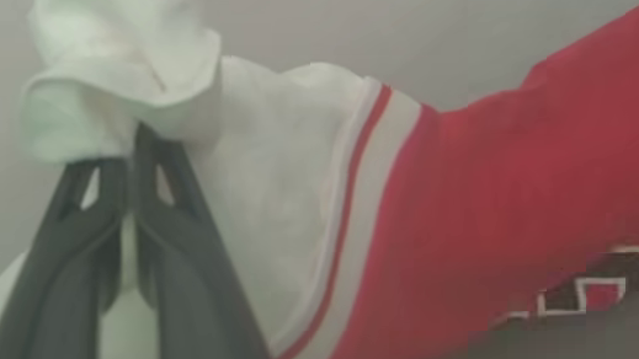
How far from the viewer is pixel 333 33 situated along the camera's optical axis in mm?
436

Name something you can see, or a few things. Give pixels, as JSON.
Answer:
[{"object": "white sleeve", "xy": [117, 68]}]

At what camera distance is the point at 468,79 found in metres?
0.517

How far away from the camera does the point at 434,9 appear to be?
0.466 meters

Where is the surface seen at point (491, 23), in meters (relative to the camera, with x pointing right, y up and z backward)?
(0.130, 0.121, -0.499)

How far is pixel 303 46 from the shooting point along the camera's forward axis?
0.430 meters

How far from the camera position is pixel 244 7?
39.3 cm

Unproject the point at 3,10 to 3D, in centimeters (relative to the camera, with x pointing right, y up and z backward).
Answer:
(-18.6, 10.0, -32.0)

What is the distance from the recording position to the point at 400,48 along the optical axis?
47.1 centimetres

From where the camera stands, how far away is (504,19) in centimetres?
50.2

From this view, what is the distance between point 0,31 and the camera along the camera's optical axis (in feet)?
1.069
